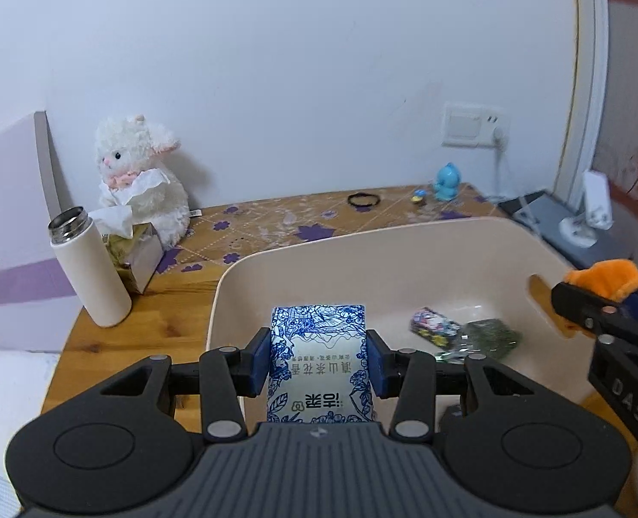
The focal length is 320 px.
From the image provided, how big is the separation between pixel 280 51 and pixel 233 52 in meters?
0.079

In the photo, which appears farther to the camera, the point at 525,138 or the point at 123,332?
the point at 525,138

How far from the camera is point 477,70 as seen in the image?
503 millimetres

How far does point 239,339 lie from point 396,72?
51.5cm

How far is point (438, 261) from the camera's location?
313 mm

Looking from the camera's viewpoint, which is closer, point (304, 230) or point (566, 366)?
point (566, 366)

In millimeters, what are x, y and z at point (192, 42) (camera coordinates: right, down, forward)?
(-211, -360, 413)

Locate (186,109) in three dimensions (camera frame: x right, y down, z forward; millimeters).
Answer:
(-232, -262, 483)

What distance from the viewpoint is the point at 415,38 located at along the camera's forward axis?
1.507 feet

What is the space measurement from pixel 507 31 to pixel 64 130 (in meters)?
0.912

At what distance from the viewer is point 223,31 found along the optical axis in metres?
0.413

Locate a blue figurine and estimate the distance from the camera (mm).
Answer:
(447, 187), 563 mm

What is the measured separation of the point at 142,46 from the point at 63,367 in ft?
1.677

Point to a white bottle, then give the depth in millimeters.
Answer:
(89,267), 308 millimeters

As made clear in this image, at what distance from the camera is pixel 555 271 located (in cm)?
24.1

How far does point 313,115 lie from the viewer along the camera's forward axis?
0.532 meters

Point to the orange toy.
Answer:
[603, 277]

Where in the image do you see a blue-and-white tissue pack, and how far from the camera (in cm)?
[320,364], 13.5 cm

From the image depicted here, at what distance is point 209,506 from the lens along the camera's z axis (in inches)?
1.48

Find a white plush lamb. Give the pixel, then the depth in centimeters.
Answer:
[140,173], 42.9 centimeters

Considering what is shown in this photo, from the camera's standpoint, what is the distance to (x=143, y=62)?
41.2cm

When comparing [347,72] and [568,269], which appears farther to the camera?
[347,72]

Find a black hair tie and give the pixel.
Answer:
(363, 200)
